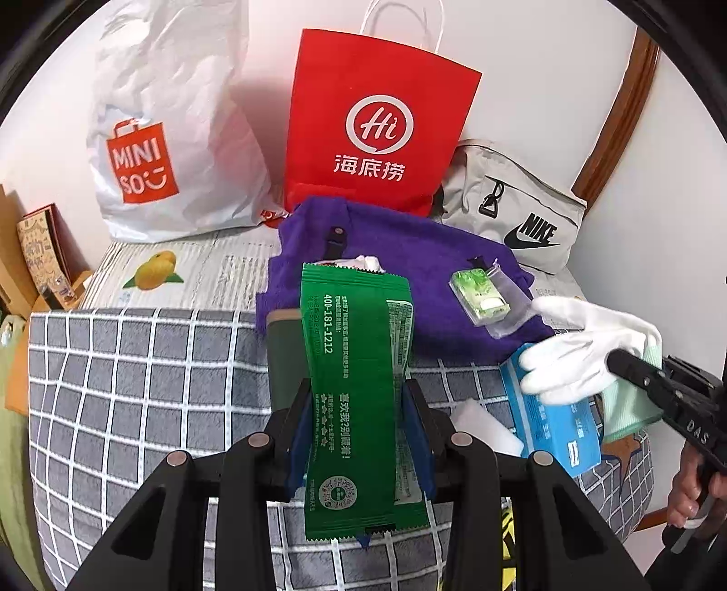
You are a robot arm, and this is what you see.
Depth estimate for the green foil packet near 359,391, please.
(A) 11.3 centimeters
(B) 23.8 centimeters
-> (A)
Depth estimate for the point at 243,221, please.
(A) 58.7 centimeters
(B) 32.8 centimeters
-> (B)
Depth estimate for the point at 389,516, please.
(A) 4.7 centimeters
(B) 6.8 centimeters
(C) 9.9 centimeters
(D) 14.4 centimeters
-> (C)
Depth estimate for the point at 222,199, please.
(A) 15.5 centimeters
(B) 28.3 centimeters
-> (B)
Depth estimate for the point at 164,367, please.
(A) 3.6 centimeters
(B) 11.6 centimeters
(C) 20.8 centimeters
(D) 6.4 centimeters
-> (C)
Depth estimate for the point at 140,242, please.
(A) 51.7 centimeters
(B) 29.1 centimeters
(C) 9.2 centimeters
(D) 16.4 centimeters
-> (B)
